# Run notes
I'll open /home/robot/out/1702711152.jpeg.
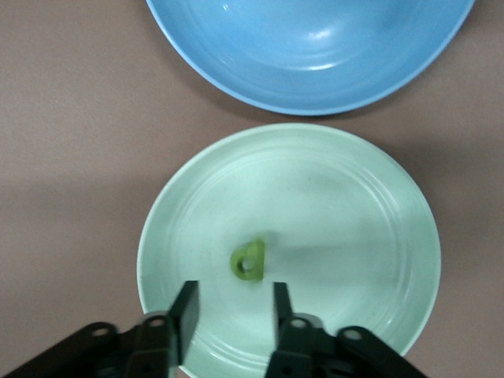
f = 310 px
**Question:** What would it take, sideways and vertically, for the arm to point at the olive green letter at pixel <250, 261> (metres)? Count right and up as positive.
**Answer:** [0.01, 0.01]

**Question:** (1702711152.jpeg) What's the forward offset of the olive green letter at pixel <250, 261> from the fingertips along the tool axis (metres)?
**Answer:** 0.04

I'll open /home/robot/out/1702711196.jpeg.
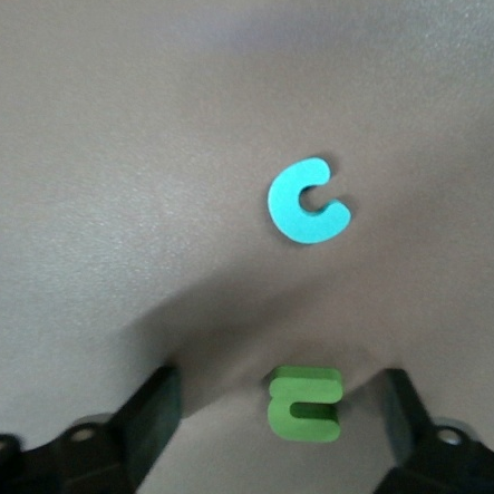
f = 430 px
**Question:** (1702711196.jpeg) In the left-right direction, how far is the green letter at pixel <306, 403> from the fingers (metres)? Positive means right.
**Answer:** 0.01

